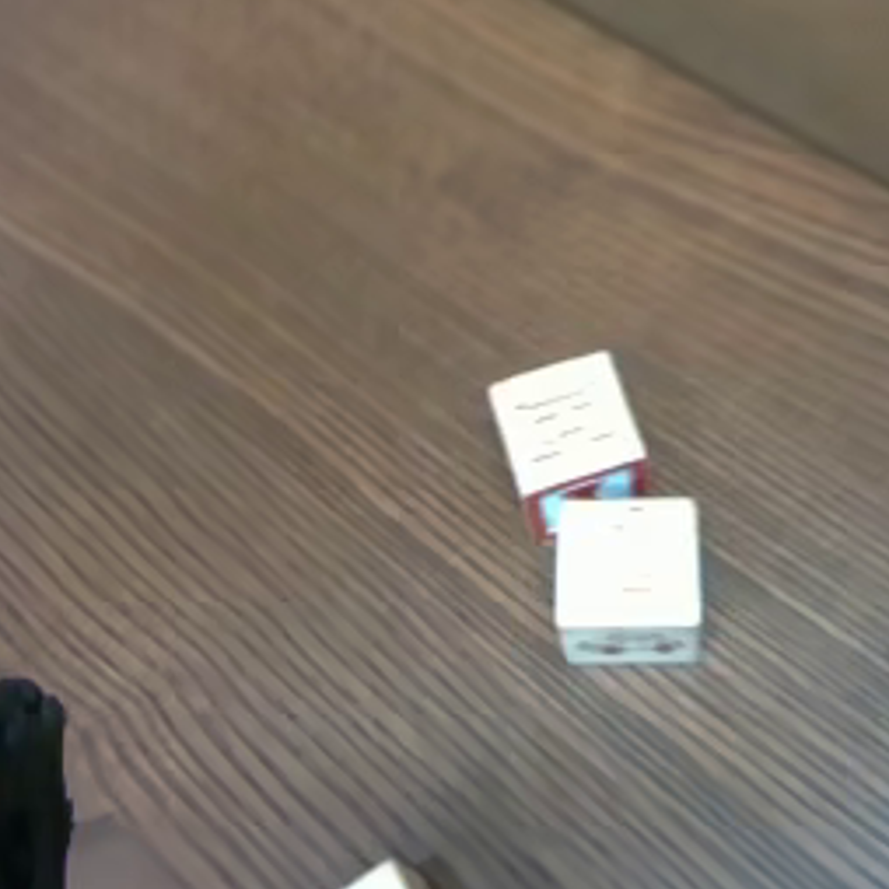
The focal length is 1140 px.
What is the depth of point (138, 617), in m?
0.28
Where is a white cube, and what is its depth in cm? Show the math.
Location: (628, 558)
Edges: (558, 581), (701, 581)
Size in the image = 701 - 558 = 143 px
Actual size ≈ 3.1 cm
Depth = focal length · actual size / size in the image = 1140 · 3.1 / 143 = 24.7 cm
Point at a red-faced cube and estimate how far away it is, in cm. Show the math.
Location: (572, 442)
Edges: (548, 370), (590, 496)
Size in the image = √((590 - 548)² + (496 - 370)²) = 133 px
Actual size ≈ 3.2 cm
Depth = focal length · actual size / size in the image = 1140 · 3.2 / 133 = 27.4 cm
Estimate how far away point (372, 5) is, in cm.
38.8
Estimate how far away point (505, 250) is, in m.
0.33
